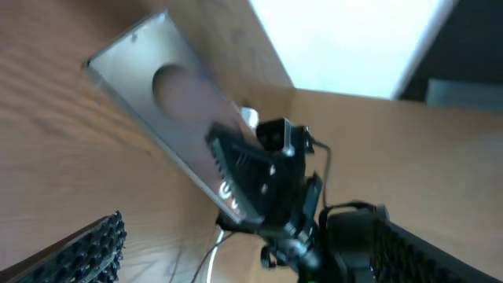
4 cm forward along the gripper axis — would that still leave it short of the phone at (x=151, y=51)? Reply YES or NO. YES.
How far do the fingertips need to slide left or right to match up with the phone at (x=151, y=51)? Estimate: 2.5 in left.
